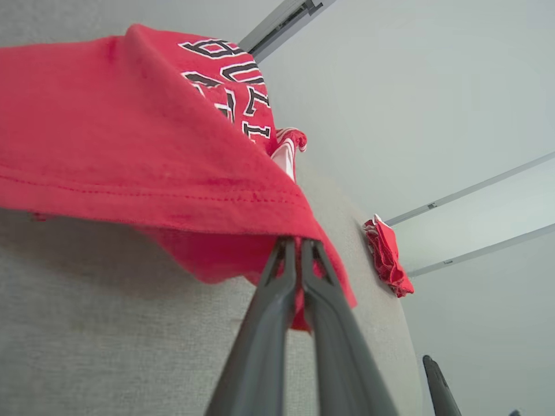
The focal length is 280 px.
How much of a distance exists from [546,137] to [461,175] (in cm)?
31.2

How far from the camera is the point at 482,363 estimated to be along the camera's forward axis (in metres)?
1.043

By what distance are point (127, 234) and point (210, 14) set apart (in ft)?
2.076

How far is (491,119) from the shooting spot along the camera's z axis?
89.3 centimetres

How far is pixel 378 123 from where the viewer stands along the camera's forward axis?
893 mm

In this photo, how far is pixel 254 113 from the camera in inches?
11.16

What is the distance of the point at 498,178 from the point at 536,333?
2.114 feet

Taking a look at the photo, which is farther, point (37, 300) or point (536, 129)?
point (536, 129)

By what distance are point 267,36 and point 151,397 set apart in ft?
2.444

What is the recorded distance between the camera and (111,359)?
160 millimetres

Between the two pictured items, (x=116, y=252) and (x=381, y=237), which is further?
(x=381, y=237)

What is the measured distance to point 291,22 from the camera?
0.664 m

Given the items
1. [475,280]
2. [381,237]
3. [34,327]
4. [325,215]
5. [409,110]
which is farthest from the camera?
[475,280]

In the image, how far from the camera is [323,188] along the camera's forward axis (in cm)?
52.6

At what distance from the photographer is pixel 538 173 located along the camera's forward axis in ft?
3.488

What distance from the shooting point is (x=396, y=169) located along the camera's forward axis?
1.068 m

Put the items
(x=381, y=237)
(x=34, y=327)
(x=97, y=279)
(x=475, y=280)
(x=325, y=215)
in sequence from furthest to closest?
(x=475, y=280)
(x=381, y=237)
(x=325, y=215)
(x=97, y=279)
(x=34, y=327)

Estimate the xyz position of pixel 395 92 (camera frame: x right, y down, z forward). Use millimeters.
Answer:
(341, -338, 806)

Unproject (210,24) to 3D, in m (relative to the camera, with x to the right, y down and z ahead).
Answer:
(-0.149, -0.413, 0.662)

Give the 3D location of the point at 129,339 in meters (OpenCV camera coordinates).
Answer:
(-0.088, 0.078, 0.171)

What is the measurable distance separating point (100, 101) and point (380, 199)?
3.901 ft

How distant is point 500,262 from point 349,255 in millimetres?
1143
